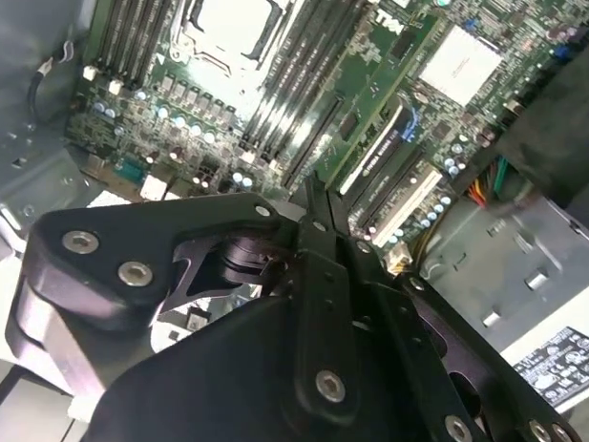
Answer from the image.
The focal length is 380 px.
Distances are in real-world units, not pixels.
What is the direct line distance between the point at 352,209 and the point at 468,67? Just about 146 millimetres.
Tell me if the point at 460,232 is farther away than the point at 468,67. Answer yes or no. Yes.
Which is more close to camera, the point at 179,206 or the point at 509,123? The point at 179,206 is closer.
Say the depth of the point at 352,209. Depth: 348 millimetres.
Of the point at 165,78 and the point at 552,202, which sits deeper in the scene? My answer is the point at 165,78.
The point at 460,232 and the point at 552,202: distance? Around 81 millimetres, point to point.
